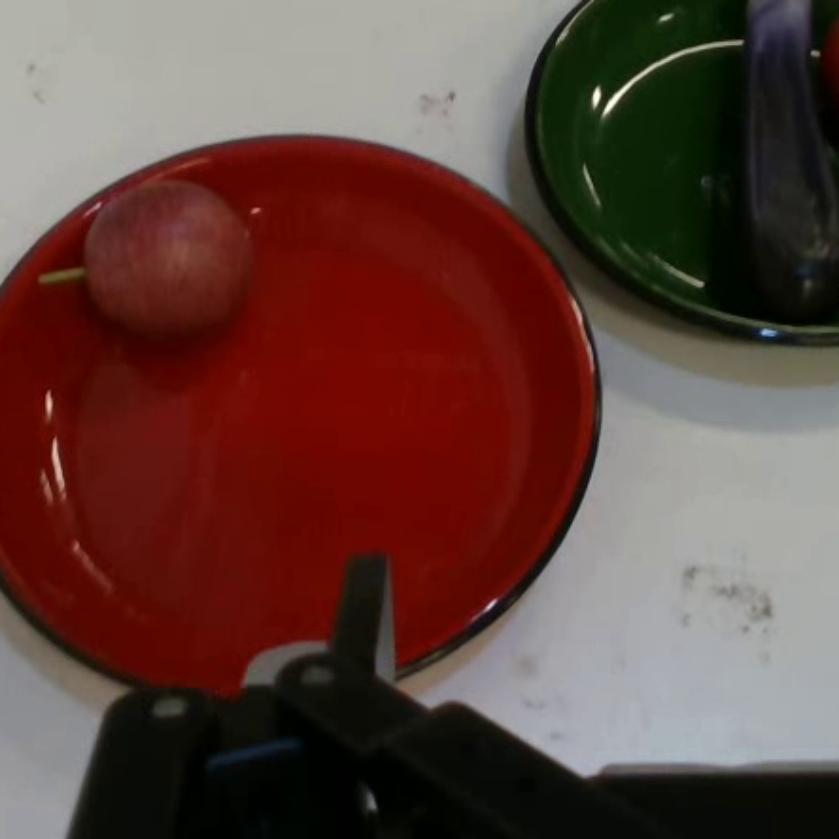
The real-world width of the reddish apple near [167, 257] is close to seven centimetres.
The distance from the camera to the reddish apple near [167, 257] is forty-five centimetres.
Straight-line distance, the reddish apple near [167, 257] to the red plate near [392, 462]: twelve centimetres.
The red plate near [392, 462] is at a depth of forty-six centimetres.
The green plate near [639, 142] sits fifty-four centimetres from the camera.
